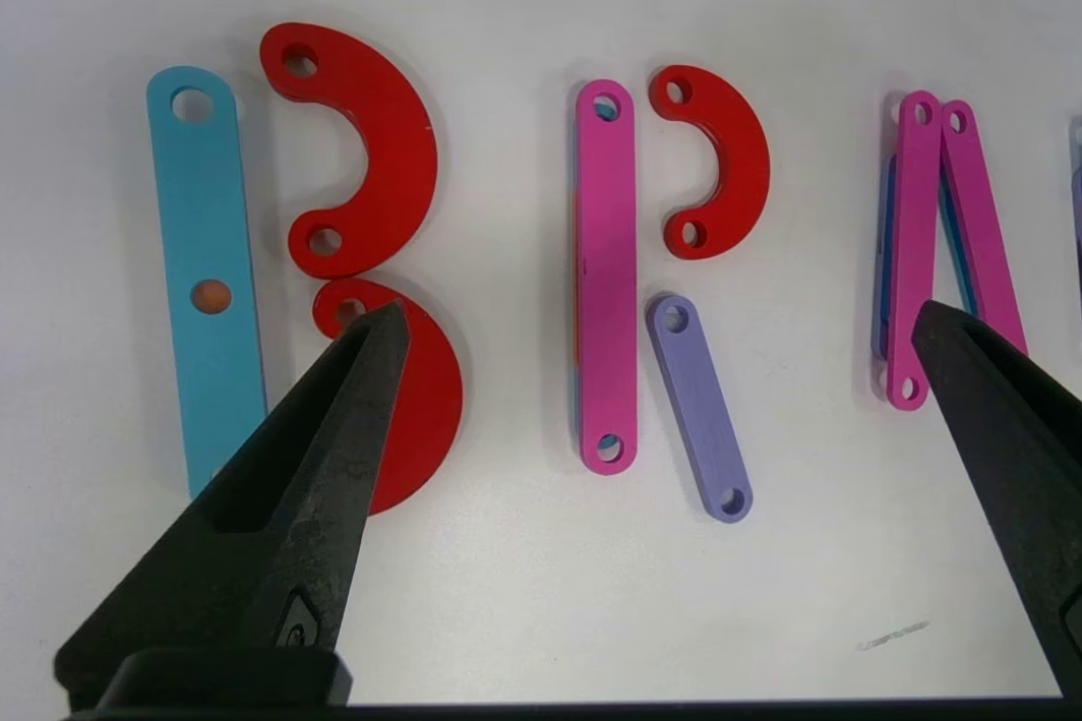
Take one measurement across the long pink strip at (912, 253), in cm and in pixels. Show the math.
Physical size ≈ 13.1 cm
Opposite edges: (904, 410), (921, 91)
Size in pixels = √((921 − 904)² + (410 − 91)²) = 319 px
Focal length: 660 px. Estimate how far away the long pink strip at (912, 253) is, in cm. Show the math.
Depth = focal length × physical size ÷ size in pixels = 660 × 13.1 ÷ 319 = 27.1 cm
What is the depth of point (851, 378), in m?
0.272
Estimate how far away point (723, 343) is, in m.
0.248
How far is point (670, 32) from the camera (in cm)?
23.6
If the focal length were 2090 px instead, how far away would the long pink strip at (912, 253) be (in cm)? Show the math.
Depth = focal length × physical size ÷ size in pixels = 2090 × 13.1 ÷ 319 = 85.8 cm
